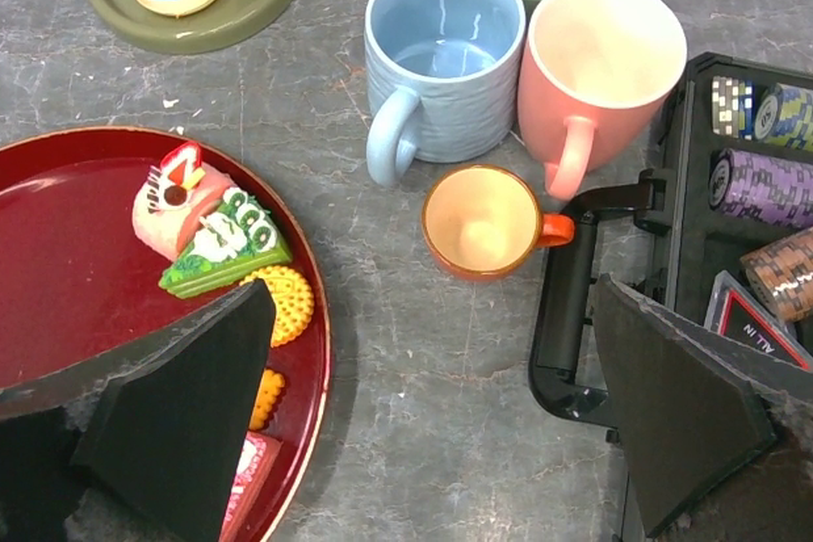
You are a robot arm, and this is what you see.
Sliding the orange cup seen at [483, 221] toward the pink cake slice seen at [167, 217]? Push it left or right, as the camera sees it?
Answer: left
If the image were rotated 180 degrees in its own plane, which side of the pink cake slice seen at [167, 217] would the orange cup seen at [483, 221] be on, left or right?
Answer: left
